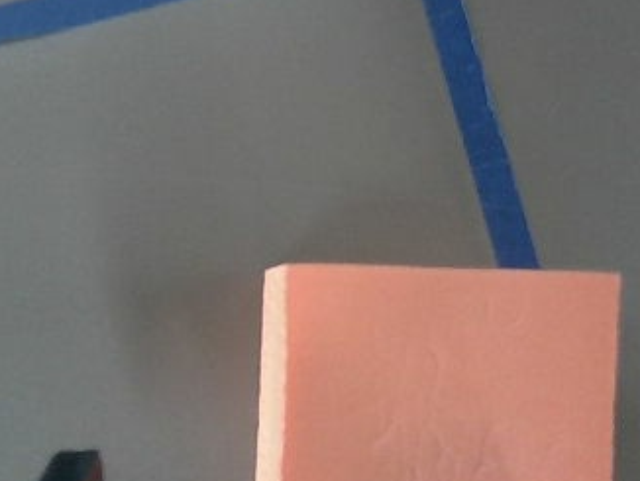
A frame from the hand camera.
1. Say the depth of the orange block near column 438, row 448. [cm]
about 16.1 cm
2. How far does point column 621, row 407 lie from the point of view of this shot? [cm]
about 22.6 cm
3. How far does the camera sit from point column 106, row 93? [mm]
about 218 mm
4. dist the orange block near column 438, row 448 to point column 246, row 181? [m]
about 0.087 m
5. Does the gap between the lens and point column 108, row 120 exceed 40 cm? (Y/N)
N
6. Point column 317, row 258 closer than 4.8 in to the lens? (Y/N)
N
